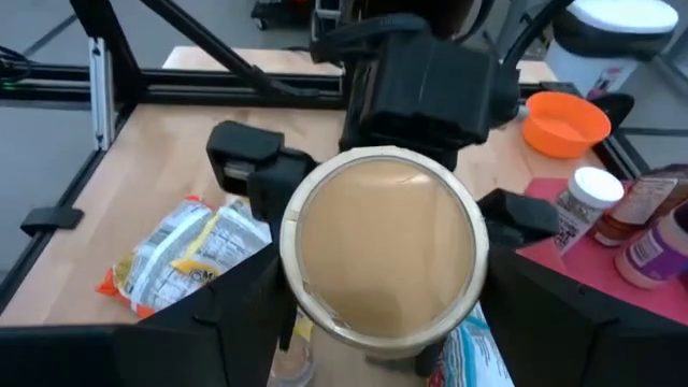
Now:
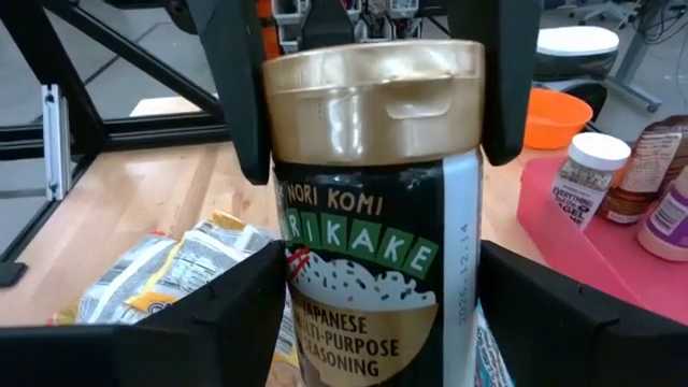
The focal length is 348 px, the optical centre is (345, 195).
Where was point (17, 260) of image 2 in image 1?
[74, 206]
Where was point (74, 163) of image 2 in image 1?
[116, 113]
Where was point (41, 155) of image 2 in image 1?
[87, 102]
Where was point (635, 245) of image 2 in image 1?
[612, 267]
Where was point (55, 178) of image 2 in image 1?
[101, 129]
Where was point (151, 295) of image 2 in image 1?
[191, 263]
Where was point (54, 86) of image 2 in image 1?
[100, 40]
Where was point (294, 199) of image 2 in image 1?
moved
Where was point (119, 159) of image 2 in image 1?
[157, 113]
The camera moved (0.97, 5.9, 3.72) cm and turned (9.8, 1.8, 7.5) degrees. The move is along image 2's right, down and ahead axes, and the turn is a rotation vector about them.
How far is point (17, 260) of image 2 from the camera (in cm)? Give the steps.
Match in image 1: (74, 206)
Lens distortion: small
With the camera's turn undone = (74, 206) rotated by (-9.8, -1.8, -7.5) degrees = (56, 306)
Parallax in y = 306 - 260 = 46 px
Pixels from centre = 306 - 195 = 111 px
Depth = (focal length * move down - pixels from centre * move ahead) / parallax = (348 * 5.9 - 111 * 3.72) / 46 = (2053.2 - 412.92) / 46 = 1640.28 / 46 = 35.7 cm
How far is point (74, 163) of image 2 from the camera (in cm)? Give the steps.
Match in image 1: (116, 113)
Lens distortion: small
With the camera's turn undone = (116, 113) rotated by (-9.8, -1.8, -7.5) degrees = (99, 204)
Parallax in y = 204 - 163 = 41 px
Pixels from centre = 204 - 195 = 9 px
Depth = (focal length * move down - pixels from centre * move ahead) / parallax = (348 * 5.9 - 9 * 3.72) / 41 = (2053.2 - 33.48) / 41 = 2019.72 / 41 = 49.3 cm
